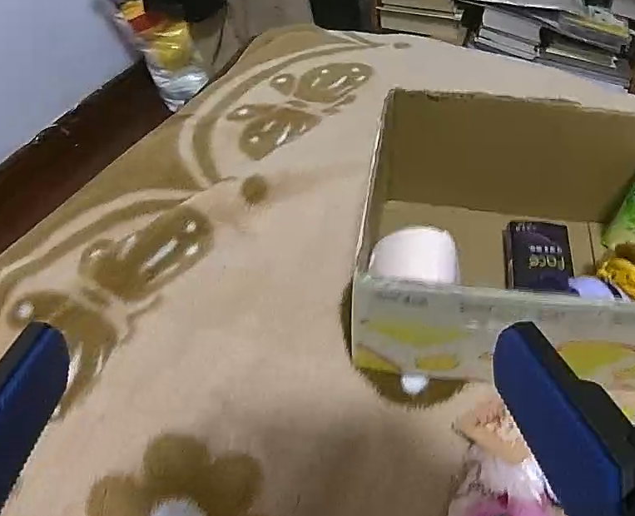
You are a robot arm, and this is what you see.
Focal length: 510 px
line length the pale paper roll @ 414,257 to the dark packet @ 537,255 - 11.6 cm
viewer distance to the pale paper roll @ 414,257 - 27.3 cm
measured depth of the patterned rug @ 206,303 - 35.6 cm
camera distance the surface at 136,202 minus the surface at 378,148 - 15.8 cm
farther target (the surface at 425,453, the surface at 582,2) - the surface at 582,2
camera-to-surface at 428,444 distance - 29.0 cm
